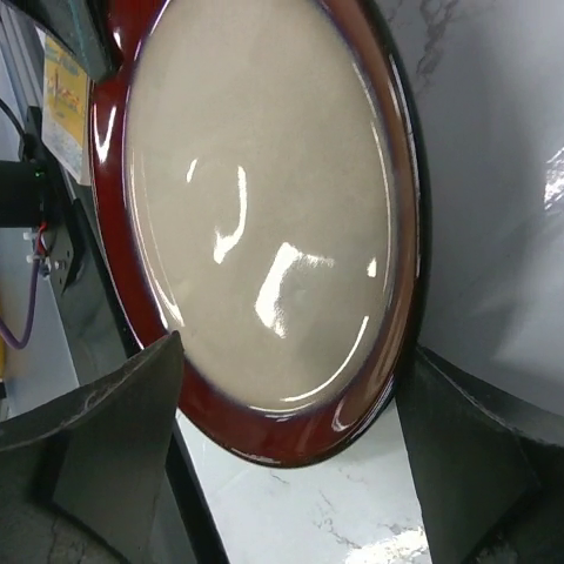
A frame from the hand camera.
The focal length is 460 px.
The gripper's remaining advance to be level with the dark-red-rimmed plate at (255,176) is 3 inches.
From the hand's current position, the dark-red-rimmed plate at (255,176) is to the left.
